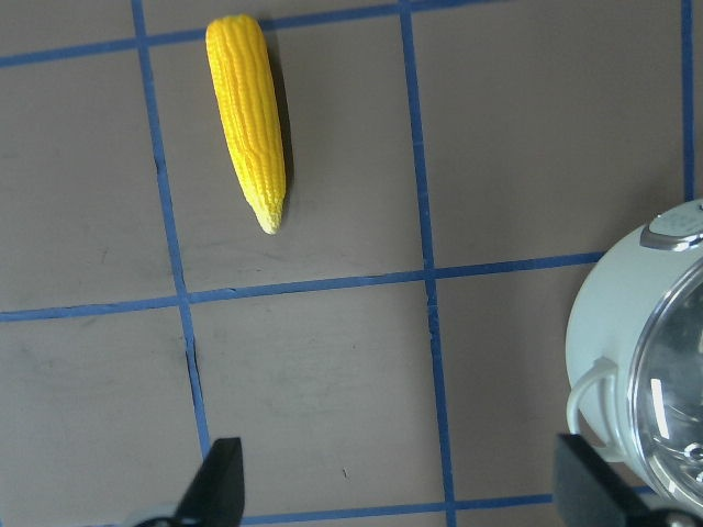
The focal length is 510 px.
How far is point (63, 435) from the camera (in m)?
0.500
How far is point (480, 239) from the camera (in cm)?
45.6
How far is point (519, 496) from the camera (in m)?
0.486
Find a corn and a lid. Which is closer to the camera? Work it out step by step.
Corn: pixel (243, 81), depth ≈ 40.4 cm
Lid: pixel (677, 430), depth ≈ 34.2 cm
Depths: 34.2 < 40.4
Answer: lid
